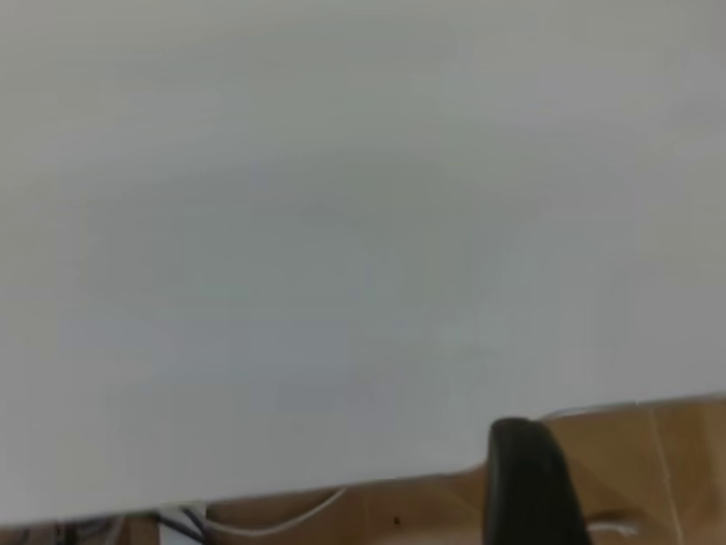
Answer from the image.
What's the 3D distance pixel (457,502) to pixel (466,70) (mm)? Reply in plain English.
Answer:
roughly 776 millimeters
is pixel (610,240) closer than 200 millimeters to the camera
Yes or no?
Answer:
No
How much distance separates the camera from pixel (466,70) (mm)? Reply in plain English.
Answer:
529 millimeters, roughly.
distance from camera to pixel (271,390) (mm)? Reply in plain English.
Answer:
Its depth is about 467 millimeters.
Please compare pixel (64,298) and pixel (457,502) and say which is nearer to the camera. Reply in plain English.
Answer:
That would be pixel (64,298).
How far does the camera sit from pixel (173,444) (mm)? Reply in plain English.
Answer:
About 458 millimeters.
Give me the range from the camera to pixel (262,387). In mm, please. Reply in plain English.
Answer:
About 468 millimeters from the camera.
